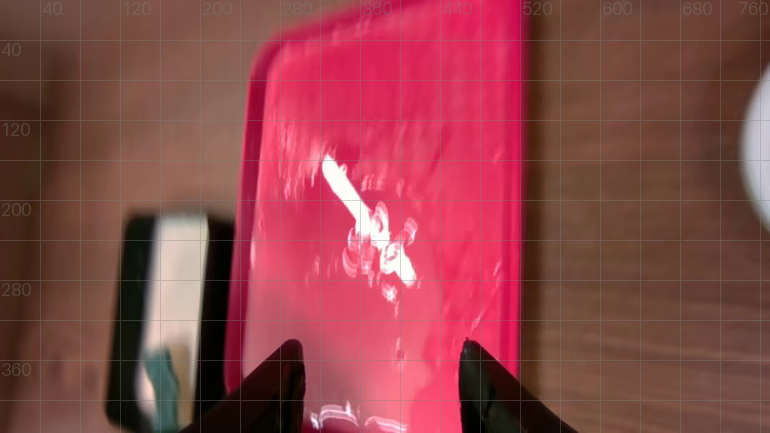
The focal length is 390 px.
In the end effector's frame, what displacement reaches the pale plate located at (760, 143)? right: 21.0 cm, up: 1.8 cm, forward: 14.2 cm
